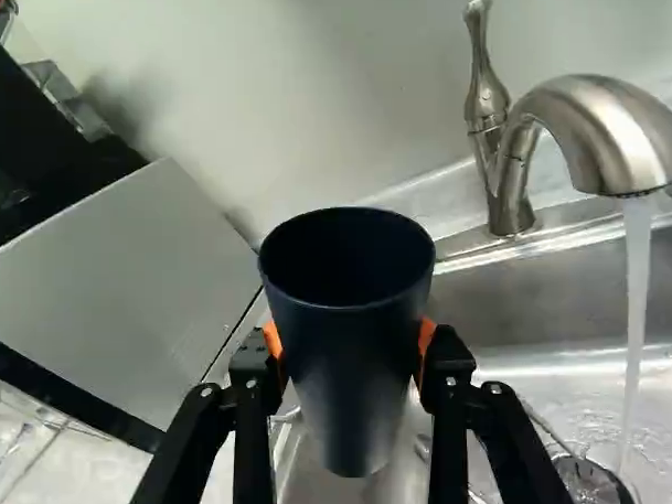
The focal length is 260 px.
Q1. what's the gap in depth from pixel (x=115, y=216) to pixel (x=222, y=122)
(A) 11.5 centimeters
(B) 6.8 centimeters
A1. (A) 11.5 centimeters

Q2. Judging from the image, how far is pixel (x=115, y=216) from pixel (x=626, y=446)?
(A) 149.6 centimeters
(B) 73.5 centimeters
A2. (B) 73.5 centimeters

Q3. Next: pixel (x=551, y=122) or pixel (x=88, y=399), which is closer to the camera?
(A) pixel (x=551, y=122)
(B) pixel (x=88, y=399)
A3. (A) pixel (x=551, y=122)

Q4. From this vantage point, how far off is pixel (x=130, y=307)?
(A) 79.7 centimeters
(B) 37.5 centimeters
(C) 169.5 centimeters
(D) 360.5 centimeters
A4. (B) 37.5 centimeters

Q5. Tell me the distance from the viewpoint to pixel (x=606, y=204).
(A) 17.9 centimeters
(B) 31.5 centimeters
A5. (B) 31.5 centimeters

